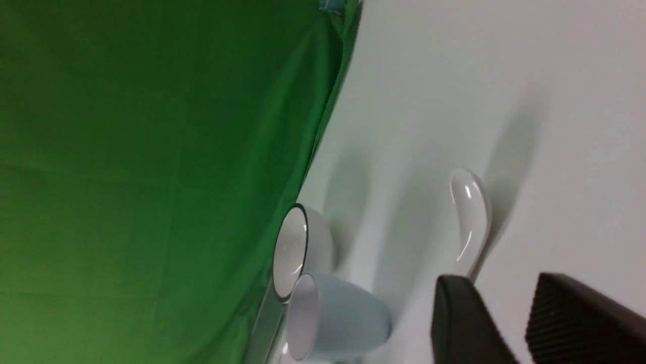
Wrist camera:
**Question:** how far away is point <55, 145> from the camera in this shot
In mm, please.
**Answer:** 586 mm

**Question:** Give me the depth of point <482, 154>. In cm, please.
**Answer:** 34.3 cm

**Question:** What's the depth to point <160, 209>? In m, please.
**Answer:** 0.651 m

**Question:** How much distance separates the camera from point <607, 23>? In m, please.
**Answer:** 0.267 m

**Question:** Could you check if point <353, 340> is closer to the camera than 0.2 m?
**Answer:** No

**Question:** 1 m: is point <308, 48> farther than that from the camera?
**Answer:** No

